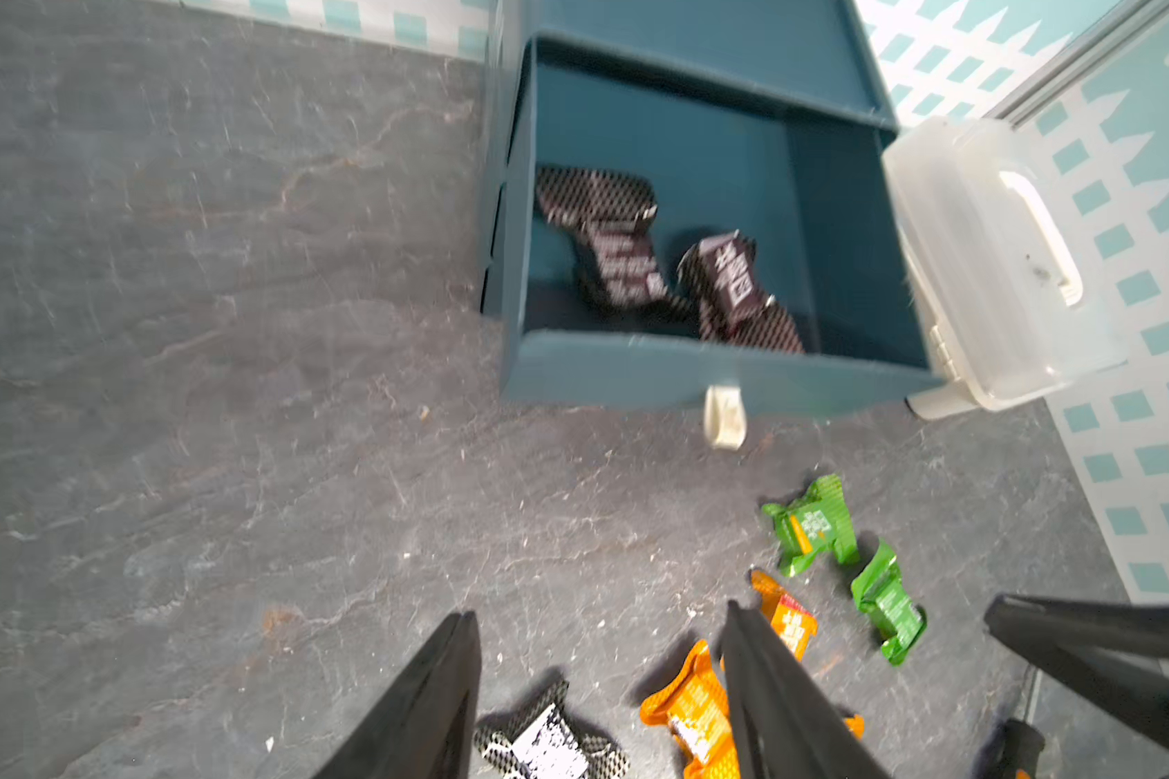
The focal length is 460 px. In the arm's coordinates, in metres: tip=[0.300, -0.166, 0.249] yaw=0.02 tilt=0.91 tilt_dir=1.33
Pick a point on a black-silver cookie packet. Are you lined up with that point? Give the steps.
Black-silver cookie packet: at (562, 767)
Spot straight below the gripper: (479, 609)
Error right in the image ≈ 0.054 m
Error up in the image ≈ -0.082 m
Image right, in the arm's axes = (cos(yaw), sin(yaw)) = (cos(0.02), sin(0.02)) = (1.000, 0.020)
Image up, in the arm's axes = (-sin(yaw), cos(yaw)) = (-0.020, 1.000)
Move = error right × image right + error up × image up = 0.054 × (1.000, 0.020) + (-0.082) × (-0.020, 1.000) = (0.056, -0.081) m
Target = tip + move = (0.300, -0.166) + (0.056, -0.081) = (0.356, -0.247) m
Length of the move = √(0.056² + (-0.081)²) = 0.098 m
Lined up (within 0.02 m)? 0.098 ≥ 0.02, so no
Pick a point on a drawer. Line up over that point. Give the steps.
Drawer: at (751, 162)
Spot straight below the gripper: (479, 609)
Error right in the image ≈ 0.128 m
Error up in the image ≈ 0.239 m
Image right, in the arm's axes = (cos(yaw), sin(yaw)) = (cos(0.02), sin(0.02)) = (1.000, 0.020)
Image up, in the arm's axes = (-sin(yaw), cos(yaw)) = (-0.020, 1.000)
Move = error right × image right + error up × image up = 0.128 × (1.000, 0.020) + 0.239 × (-0.020, 1.000) = (0.123, 0.242) m
Target = tip + move = (0.300, -0.166) + (0.123, 0.242) = (0.423, 0.076) m
Length of the move = √(0.123² + 0.242²) = 0.271 m
Lined up before moving (within 0.02 m)? 0.271 ≥ 0.02, so no
